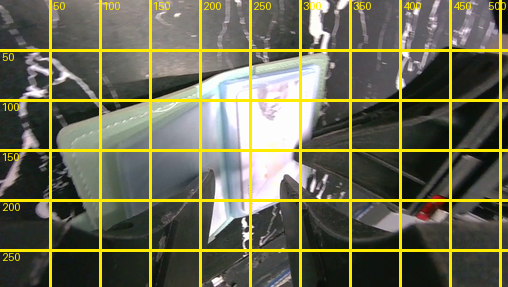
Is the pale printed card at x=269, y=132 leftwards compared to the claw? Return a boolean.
false
